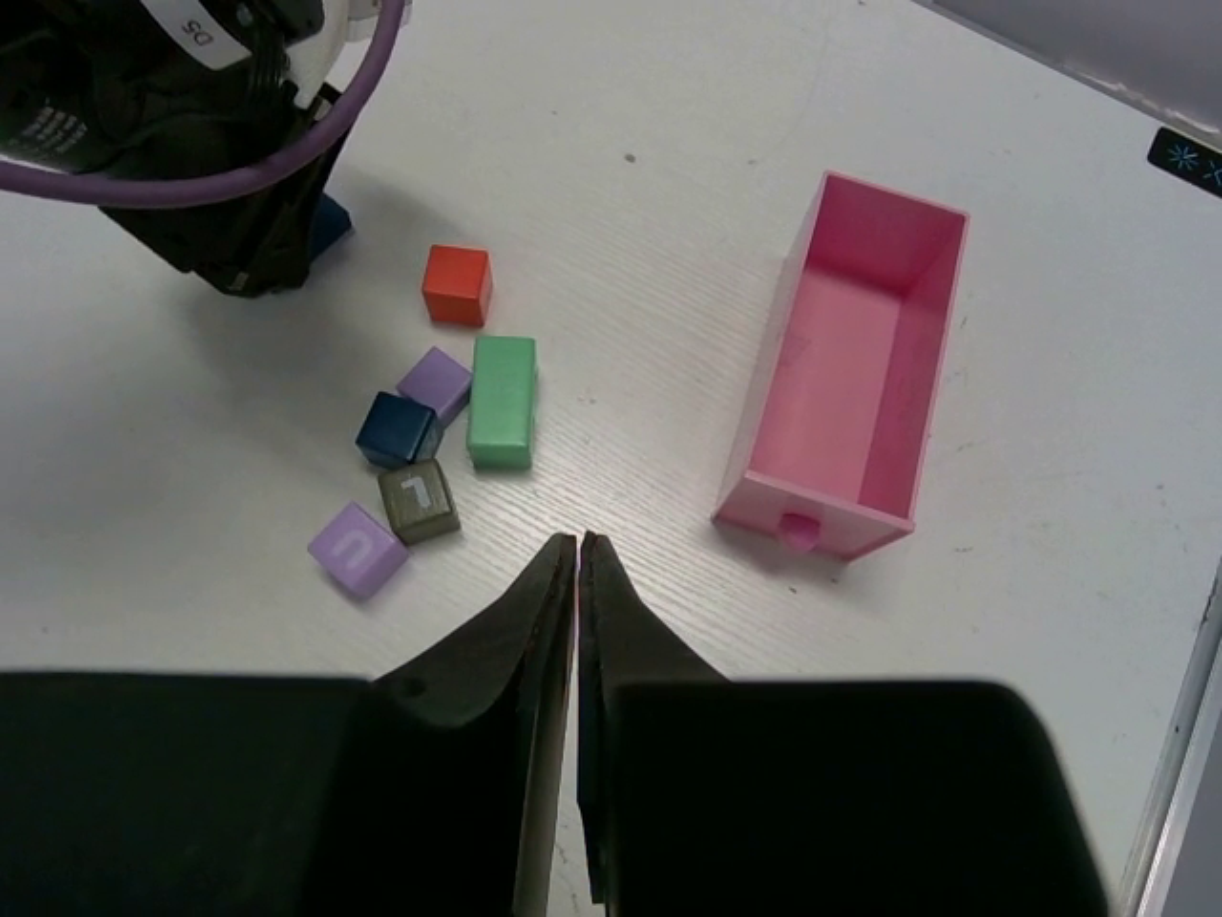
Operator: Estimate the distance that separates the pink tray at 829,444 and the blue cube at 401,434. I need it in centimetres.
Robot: 21.7 centimetres
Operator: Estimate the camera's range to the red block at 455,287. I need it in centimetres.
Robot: 37.7 centimetres
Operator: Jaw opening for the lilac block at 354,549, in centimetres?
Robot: 3.6 centimetres
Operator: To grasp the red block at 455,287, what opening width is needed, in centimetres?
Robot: 3.4 centimetres
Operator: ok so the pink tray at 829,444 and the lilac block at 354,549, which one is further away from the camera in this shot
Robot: the pink tray
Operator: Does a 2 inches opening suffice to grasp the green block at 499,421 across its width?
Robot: yep
